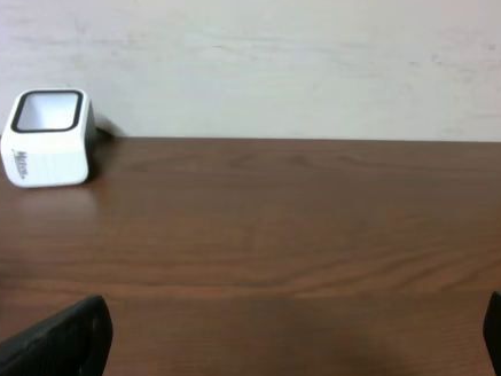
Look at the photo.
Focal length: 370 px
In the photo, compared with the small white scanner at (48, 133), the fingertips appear lower.
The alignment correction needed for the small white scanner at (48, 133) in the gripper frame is 282mm to the left and 43mm down.
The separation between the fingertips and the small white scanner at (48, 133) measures 445mm.
